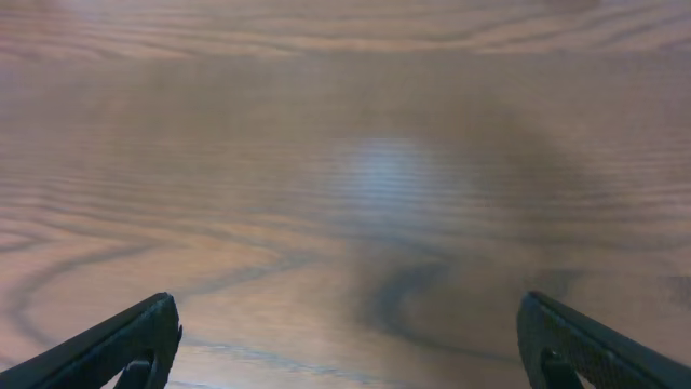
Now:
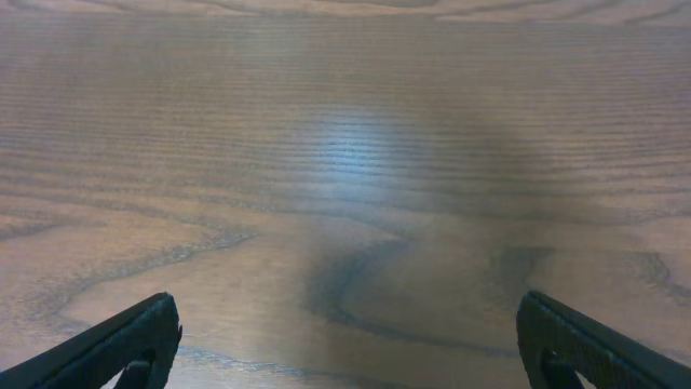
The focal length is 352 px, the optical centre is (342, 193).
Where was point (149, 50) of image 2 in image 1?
[215, 90]
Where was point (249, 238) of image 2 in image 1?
[309, 259]
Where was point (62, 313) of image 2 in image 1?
hidden
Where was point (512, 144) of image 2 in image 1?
[545, 172]
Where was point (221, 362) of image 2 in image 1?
[290, 366]
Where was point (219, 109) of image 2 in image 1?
[278, 143]
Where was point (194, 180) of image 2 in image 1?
[260, 208]
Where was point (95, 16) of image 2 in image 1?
[168, 61]
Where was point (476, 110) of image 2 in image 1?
[511, 140]
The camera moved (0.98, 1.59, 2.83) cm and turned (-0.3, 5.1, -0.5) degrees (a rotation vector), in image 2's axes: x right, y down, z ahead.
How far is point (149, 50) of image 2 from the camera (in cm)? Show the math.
Match in image 1: (215, 90)
Lens distortion: small
Without the rotation = (215, 90) rotated by (0.3, -5.1, 0.5) degrees = (179, 83)
Disparity in y = 83 - 50 = 33 px
Pixels from centre = 83 - 193 = -110 px
Depth = (focal length * move down - pixels from centre * move ahead) / disparity = (352 * 1.59 - (-110) * 2.83) / 33 = (559.68 - (-311.3)) / 33 = 870.98 / 33 = 26.4 cm
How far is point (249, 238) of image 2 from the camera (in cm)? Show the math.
Match in image 1: (309, 259)
Lens distortion: small
Without the rotation = (309, 259) rotated by (0.3, -5.1, 0.5) degrees = (277, 257)
Disparity in x = 277 - 249 = 28 px
Pixels from centre = 277 - 342 = -65 px
Depth = (focal length * move right - pixels from centre * move ahead) / disparity = (352 * 0.98 - (-65) * 2.83) / 28 = (344.96 - (-183.95)) / 28 = 528.91 / 28 = 18.9 cm
